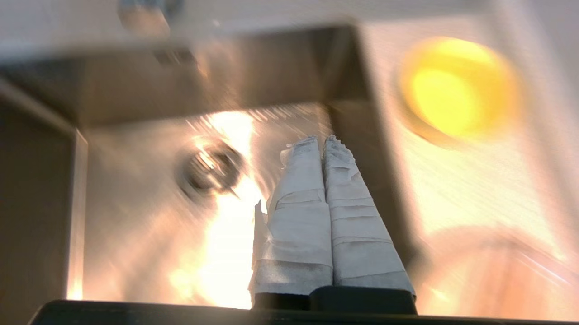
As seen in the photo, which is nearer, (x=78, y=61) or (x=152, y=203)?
(x=78, y=61)

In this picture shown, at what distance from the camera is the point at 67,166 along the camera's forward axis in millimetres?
538

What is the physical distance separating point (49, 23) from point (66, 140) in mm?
244

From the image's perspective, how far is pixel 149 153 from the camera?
56.6 cm

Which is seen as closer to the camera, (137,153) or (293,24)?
(293,24)

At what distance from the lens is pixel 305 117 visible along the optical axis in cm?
60.7

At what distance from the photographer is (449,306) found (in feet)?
0.94

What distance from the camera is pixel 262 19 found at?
399mm

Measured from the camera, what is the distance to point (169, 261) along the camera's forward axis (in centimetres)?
51.6

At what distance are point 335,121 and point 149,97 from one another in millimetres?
331

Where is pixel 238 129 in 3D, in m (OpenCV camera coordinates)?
(-0.109, -0.070, 0.594)

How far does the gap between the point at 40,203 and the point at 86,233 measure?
0.291ft

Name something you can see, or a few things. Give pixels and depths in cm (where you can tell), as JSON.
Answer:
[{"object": "blurred dish", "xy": [497, 270]}, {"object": "sink", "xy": [135, 217], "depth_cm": 53.3}, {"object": "bowl", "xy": [457, 90]}]

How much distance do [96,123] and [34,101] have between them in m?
0.10

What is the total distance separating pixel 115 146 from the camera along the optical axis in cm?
56.3

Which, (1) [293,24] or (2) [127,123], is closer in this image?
(1) [293,24]

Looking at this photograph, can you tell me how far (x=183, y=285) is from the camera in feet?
1.66

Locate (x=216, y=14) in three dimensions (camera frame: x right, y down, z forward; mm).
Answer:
(-103, -206, 397)
